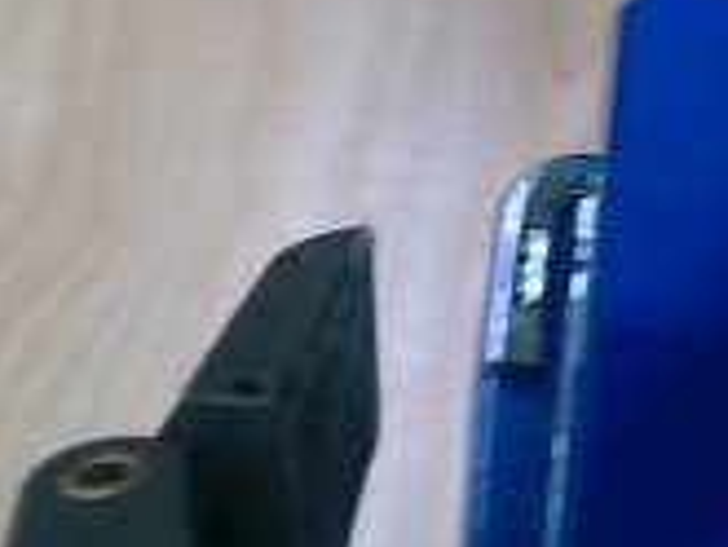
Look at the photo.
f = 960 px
Which is nearer to us in this shot, the surface at (28, 258) or the raised cover at pixel (699, 359)?
Answer:
The raised cover at pixel (699, 359)
Camera-to-surface at (271, 469) range? Report lengths in centimetres.
Answer:
7 cm
camera to the surface at (275, 478) distance pls
Report lengths in centimetres.
Answer:
7 cm
